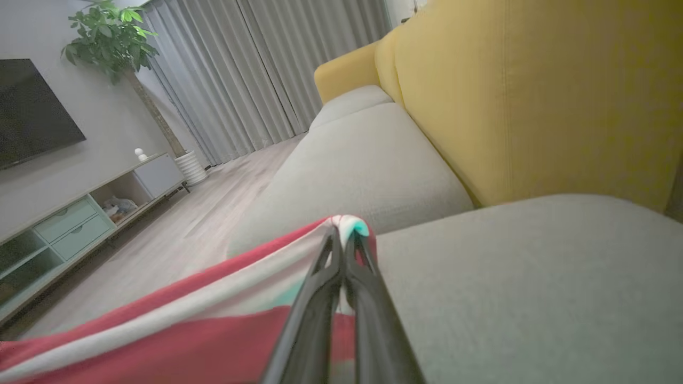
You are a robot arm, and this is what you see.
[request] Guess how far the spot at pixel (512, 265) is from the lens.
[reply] Roughly 0.8 feet.
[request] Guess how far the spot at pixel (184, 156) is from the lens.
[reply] Roughly 10.0 feet.
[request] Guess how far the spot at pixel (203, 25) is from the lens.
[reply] Roughly 10.1 feet.
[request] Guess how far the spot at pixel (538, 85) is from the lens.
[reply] Roughly 1.2 feet.
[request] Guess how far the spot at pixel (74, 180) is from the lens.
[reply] Roughly 7.1 feet.
